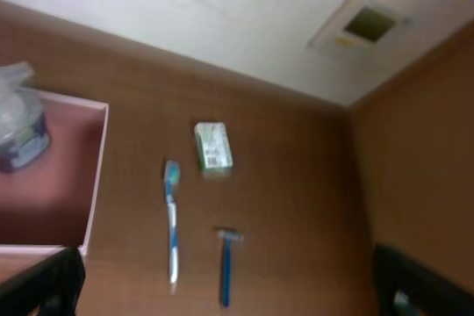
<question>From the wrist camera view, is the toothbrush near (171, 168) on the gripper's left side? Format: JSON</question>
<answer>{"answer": true}</answer>
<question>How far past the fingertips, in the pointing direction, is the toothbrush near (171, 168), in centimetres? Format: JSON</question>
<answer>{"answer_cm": 35.3}</answer>
